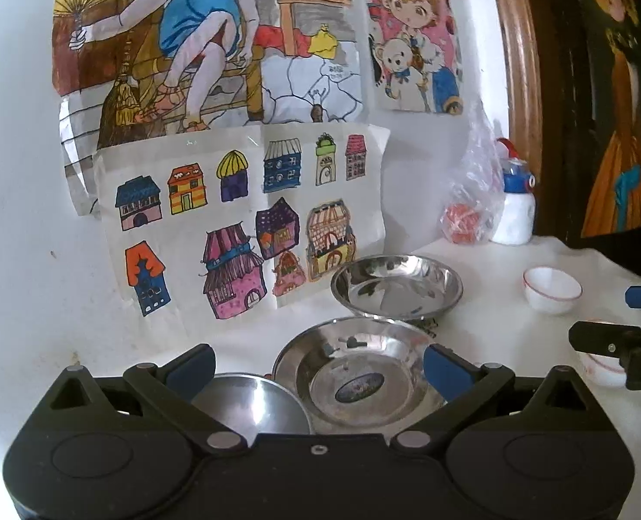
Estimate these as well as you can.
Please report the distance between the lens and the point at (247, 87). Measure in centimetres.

It's about 31.0 cm away.

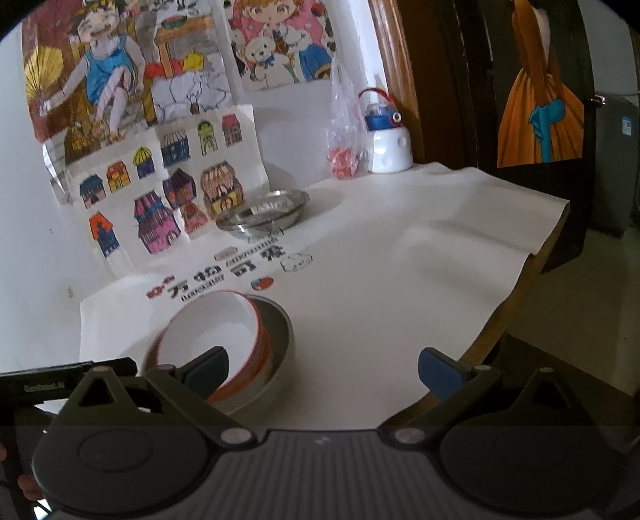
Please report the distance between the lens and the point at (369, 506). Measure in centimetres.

It's about 3.6 cm away.

